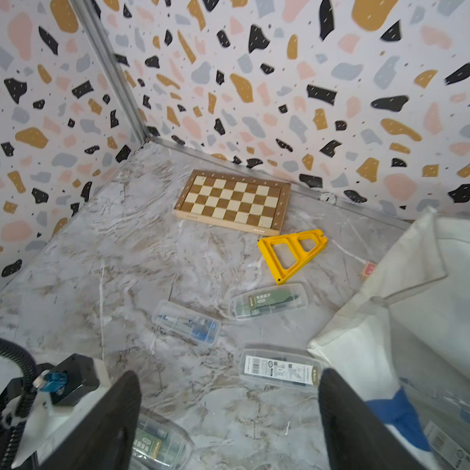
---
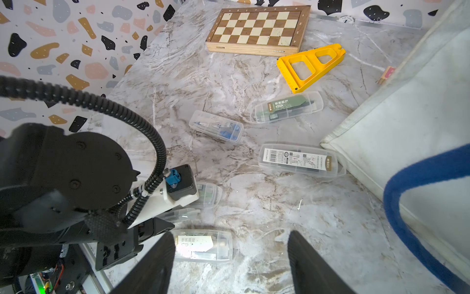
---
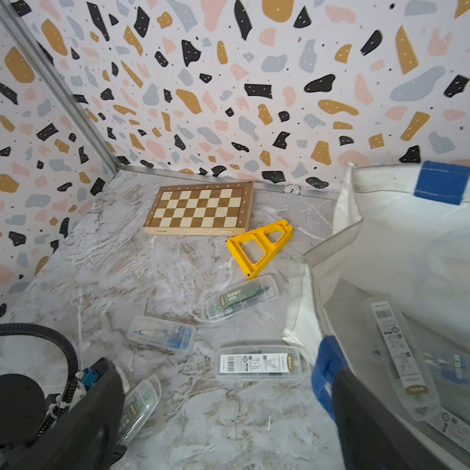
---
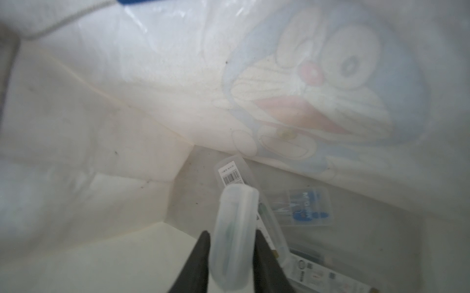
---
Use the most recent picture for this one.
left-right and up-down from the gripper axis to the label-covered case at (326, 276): right by 0.098 m, down by 0.104 m
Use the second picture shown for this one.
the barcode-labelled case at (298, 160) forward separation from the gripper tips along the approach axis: 0.179 m
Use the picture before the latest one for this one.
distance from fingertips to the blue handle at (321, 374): 0.133 m
